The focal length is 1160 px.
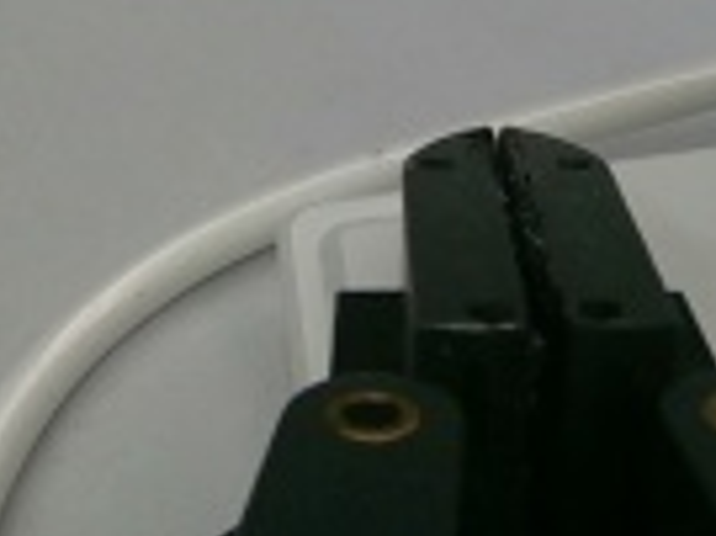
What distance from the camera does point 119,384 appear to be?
14.1 centimetres

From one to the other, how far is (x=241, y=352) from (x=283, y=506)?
0.262 feet

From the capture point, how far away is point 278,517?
0.062 metres

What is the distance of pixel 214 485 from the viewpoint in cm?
13.4

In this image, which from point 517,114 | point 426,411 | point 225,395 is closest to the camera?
point 426,411

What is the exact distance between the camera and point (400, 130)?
0.160 metres

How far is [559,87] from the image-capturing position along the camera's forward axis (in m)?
0.163

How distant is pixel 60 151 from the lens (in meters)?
0.161

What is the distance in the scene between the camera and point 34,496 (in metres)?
0.134

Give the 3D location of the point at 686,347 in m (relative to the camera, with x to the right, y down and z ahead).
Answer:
(0.023, 0.005, 0.079)

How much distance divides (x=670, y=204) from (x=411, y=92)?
52mm

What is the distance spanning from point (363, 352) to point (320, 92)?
0.086m

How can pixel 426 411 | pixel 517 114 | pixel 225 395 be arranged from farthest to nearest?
pixel 517 114, pixel 225 395, pixel 426 411

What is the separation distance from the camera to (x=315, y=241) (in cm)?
10.5

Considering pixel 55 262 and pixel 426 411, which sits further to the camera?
pixel 55 262

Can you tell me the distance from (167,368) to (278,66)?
1.97 inches

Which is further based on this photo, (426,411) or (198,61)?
(198,61)

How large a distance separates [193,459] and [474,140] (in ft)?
0.181

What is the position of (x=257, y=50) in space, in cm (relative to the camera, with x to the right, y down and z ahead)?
(-1.5, -3.2, 16.9)

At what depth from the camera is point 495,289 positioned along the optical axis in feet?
0.264

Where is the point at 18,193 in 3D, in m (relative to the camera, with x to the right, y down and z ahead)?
(-0.046, -0.010, 0.157)

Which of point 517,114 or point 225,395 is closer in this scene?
point 225,395
